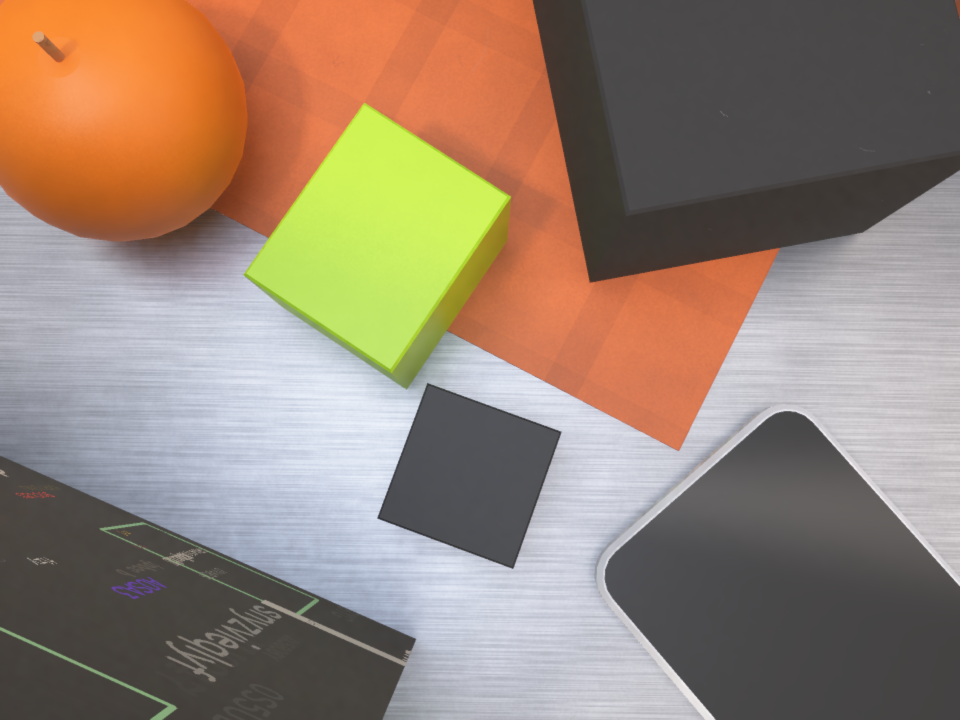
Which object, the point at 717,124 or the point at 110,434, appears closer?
the point at 717,124

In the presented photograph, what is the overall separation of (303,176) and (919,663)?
8.54 inches

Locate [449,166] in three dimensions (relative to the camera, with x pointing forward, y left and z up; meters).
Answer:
(0.230, 0.007, 0.047)

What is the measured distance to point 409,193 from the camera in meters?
0.230

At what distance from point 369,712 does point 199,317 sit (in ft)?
0.454

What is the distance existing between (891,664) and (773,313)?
0.100 metres

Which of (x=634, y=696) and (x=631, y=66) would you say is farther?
(x=634, y=696)

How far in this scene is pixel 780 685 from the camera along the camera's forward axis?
0.828ft

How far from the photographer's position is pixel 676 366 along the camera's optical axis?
0.270 metres

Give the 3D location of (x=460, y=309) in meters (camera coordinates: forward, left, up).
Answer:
(0.270, 0.006, 0.014)

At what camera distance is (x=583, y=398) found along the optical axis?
0.269 metres

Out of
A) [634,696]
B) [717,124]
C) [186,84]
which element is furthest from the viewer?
[634,696]

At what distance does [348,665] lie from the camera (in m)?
0.203

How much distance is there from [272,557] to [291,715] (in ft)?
0.367

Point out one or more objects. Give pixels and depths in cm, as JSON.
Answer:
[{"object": "block", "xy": [384, 245], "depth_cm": 22.8}]

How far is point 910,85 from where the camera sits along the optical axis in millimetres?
204

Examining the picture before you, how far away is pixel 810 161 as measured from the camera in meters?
0.202

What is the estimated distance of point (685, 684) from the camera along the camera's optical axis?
25.3 cm
